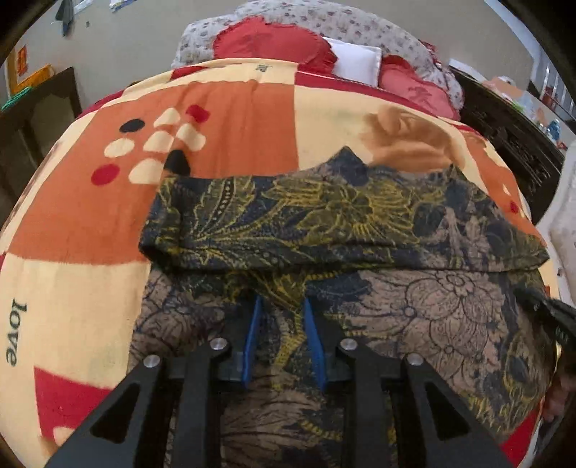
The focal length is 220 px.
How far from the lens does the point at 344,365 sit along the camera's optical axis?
69 mm

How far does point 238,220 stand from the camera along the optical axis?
121 mm

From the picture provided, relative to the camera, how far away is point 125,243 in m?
0.127

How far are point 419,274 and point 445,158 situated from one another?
19.0 centimetres

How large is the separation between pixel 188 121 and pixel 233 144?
5.9cm

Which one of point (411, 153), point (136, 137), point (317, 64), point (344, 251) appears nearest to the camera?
point (344, 251)

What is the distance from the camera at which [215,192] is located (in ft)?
0.426

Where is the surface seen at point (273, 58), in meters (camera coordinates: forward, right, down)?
(0.465, -0.014, -0.538)

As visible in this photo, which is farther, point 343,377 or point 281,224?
point 281,224

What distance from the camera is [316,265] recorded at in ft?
0.382

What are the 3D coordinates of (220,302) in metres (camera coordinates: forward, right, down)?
(0.108, -0.030, 0.029)

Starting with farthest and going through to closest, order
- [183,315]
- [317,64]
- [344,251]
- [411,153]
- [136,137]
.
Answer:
[317,64]
[411,153]
[136,137]
[344,251]
[183,315]

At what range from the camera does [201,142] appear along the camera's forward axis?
0.183 metres

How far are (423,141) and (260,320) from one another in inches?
10.70

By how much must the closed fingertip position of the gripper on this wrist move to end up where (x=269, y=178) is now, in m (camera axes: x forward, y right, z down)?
(0.006, -0.005, -0.078)

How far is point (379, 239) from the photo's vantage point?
4.94 inches

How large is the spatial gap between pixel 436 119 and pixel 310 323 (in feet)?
1.256

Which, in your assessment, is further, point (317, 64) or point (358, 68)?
point (358, 68)

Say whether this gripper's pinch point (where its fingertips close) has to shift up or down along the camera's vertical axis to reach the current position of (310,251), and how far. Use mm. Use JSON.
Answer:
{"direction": "up", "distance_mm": 32}

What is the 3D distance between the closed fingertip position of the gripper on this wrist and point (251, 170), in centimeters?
11.3

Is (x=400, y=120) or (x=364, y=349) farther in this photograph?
(x=400, y=120)

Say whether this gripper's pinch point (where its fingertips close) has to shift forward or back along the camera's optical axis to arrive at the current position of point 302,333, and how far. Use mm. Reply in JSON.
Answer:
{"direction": "back", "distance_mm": 27}

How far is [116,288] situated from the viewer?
4.34 inches

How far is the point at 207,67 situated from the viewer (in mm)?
286

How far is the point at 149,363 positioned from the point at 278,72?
377 mm

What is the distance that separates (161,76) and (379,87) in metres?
0.734

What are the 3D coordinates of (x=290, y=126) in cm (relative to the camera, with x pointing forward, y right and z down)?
(20.5, 1.2, -12.4)
